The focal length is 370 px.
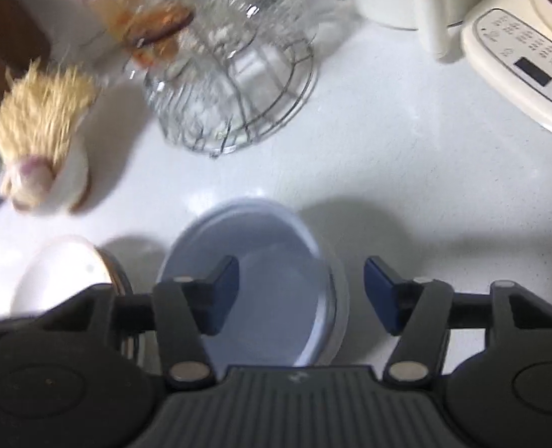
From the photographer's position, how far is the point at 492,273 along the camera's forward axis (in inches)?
8.39

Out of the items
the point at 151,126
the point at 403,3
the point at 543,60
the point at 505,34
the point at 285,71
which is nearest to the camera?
the point at 543,60

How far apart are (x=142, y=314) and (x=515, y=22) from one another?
32.4 centimetres

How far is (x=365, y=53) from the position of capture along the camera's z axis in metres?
0.319

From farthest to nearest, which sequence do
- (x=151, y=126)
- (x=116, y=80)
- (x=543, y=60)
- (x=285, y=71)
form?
(x=116, y=80) → (x=151, y=126) → (x=285, y=71) → (x=543, y=60)

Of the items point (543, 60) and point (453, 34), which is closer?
point (543, 60)

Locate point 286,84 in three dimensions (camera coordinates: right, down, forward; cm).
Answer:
(0.9, -12.8, 32.6)

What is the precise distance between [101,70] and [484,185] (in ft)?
1.832

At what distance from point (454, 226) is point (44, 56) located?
1.782ft

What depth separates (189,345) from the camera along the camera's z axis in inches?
2.72

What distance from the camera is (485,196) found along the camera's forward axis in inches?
9.14

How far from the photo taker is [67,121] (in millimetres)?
334

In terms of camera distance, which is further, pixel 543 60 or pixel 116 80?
pixel 116 80

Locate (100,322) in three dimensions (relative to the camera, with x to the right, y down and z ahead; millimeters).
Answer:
(-39, 23, 76)

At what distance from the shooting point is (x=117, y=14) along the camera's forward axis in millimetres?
385

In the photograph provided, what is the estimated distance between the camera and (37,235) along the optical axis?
0.425 m

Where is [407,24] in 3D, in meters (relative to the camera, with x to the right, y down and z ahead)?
(0.124, -0.186, 0.298)

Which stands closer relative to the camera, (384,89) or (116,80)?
(384,89)

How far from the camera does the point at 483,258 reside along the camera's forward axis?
21.9 cm

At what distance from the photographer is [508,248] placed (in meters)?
0.214

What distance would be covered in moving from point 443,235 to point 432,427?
0.212 meters

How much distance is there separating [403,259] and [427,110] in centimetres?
12.5

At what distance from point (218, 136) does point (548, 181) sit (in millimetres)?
287
